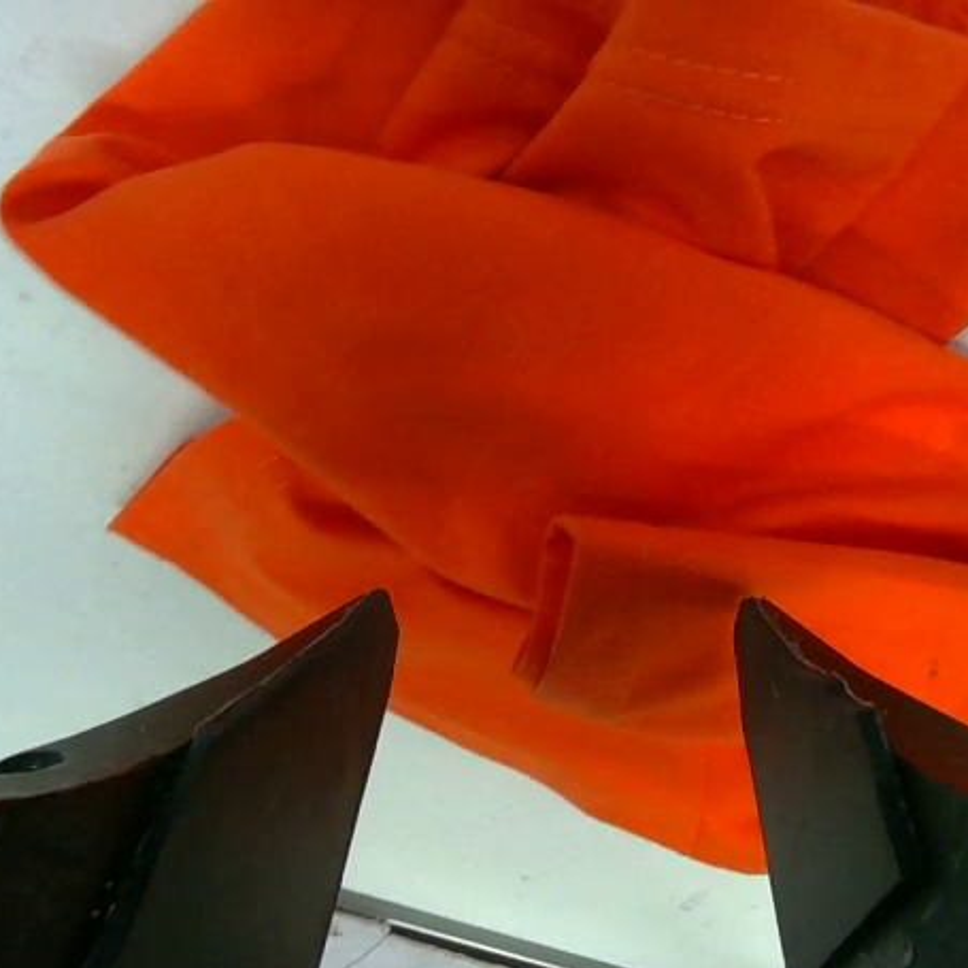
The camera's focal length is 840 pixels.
What is the projected distance from the fingertips to the orange cloth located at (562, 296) along the approach direction, in m? Roughly is fine. Digits only. -> 0.05
